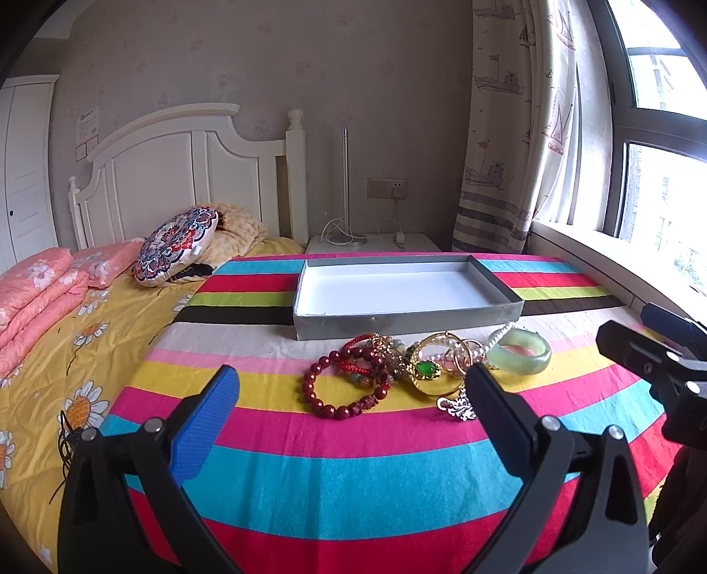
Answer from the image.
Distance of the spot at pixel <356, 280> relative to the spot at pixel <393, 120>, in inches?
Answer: 35.2 in
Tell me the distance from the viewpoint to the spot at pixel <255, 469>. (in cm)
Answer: 16.1 cm
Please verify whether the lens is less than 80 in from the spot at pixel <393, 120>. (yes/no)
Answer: Yes
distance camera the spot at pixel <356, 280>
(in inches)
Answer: 17.1 in
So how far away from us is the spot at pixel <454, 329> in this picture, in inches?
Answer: 12.3 in
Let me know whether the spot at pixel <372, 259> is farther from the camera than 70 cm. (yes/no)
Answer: No
